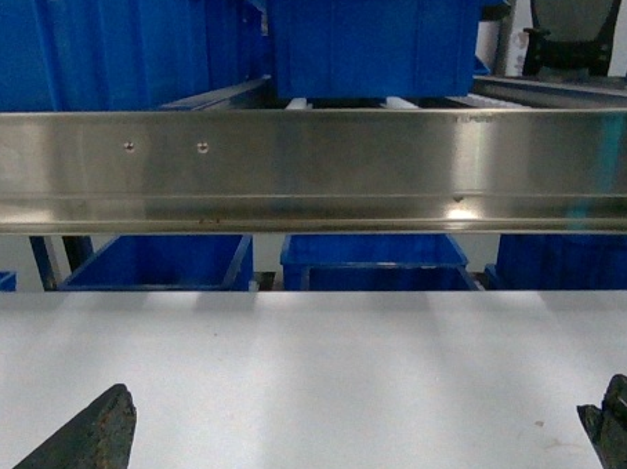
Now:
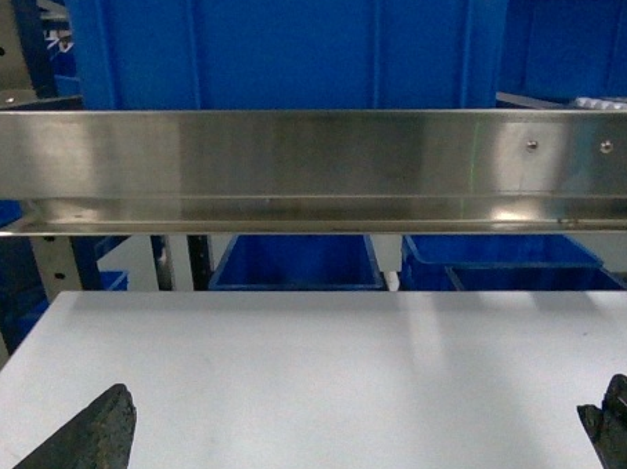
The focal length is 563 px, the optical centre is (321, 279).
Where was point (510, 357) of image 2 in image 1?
[190, 356]
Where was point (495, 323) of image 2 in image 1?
[201, 321]
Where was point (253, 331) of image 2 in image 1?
out of view
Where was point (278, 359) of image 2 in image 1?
out of view
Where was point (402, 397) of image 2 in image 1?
[53, 395]
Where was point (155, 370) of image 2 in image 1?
out of view
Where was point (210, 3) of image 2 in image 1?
out of view
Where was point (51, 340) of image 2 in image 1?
out of view
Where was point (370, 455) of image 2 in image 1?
out of view
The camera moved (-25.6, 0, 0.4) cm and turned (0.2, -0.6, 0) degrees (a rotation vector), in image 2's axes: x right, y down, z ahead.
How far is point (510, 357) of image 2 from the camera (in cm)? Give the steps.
In image 1: (190, 356)
Lens distortion: small
Corrected for the turn = (190, 356) rotated by (-0.2, 0.6, 0) degrees = (196, 358)
Disparity in x = 196 - 510 = -314 px
Pixels from centre = 196 - 321 = -125 px
Depth = (focal length * move right - pixels from centre * move ahead) / disparity = (563 * (-25.6) - (-125) * 0.4) / (-314) = (-14412.8 - (-50)) / (-314) = -14362.8 / (-314) = 45.7 cm
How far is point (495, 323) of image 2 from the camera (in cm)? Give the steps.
In image 1: (201, 321)
Lens distortion: small
Corrected for the turn = (201, 321) rotated by (-0.2, 0.6, 0) degrees = (207, 323)
Disparity in x = 207 - 495 = -288 px
Pixels from centre = 207 - 321 = -114 px
Depth = (focal length * move right - pixels from centre * move ahead) / disparity = (563 * (-25.6) - (-114) * 0.4) / (-288) = (-14412.8 - (-45.6)) / (-288) = -14367.2 / (-288) = 49.9 cm
